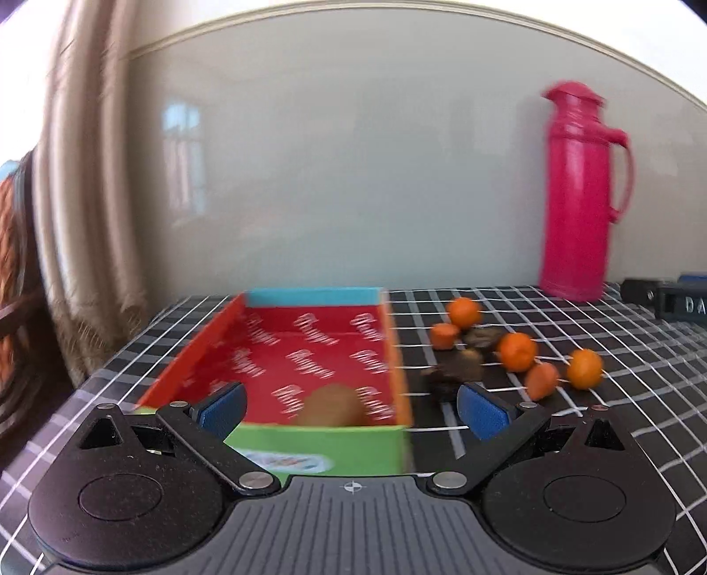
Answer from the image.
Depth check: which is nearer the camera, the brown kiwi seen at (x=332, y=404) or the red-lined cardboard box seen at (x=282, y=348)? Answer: The brown kiwi
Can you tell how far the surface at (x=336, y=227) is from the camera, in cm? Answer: 55.5 centimeters
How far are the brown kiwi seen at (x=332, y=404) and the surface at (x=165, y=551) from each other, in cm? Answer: 16.7 centimeters
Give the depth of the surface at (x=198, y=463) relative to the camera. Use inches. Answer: 2.6 inches
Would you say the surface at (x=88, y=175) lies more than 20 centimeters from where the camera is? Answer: Yes
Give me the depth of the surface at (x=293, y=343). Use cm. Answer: 37.4 centimeters
